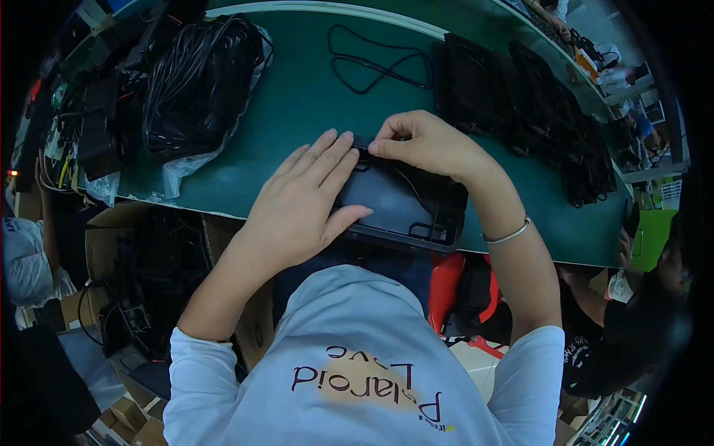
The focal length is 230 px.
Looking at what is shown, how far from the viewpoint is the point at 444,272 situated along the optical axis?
627mm

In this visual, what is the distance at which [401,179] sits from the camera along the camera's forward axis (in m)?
0.27

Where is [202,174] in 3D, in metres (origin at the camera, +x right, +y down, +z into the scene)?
(-0.209, -0.071, 0.272)

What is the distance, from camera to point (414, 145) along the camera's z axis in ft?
0.68

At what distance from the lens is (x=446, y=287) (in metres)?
0.62

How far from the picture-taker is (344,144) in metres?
0.24

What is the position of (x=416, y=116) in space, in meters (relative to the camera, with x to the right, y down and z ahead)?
(0.069, -0.110, 0.207)

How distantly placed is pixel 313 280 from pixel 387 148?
0.31m

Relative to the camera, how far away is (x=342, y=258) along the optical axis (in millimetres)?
490

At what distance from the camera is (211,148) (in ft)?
0.77

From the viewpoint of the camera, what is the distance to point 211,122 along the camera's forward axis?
0.711 ft

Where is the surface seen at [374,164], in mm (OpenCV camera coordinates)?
(32, -74, 280)

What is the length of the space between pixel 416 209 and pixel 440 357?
0.641 ft

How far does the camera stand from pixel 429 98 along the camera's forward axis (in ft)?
1.02
